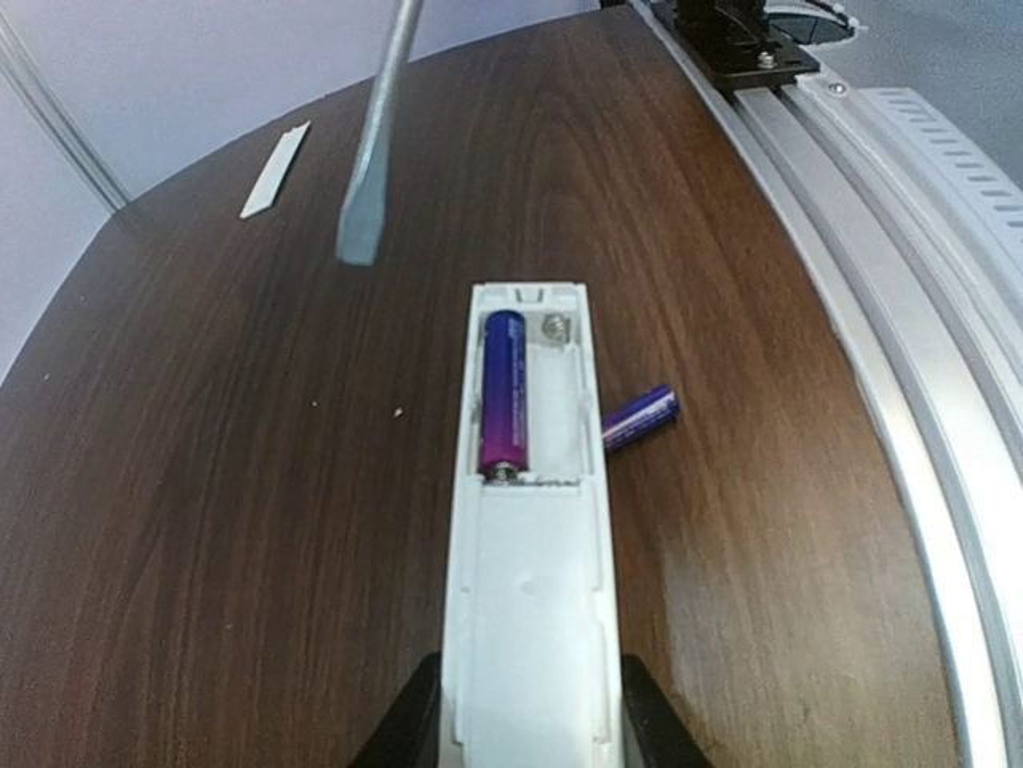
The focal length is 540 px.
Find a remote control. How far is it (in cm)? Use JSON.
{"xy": [528, 594], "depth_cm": 8.6}
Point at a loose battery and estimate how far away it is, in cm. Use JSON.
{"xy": [640, 416], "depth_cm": 15.2}
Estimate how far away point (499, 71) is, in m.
0.37
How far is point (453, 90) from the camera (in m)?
0.37
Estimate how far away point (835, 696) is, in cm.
10.0
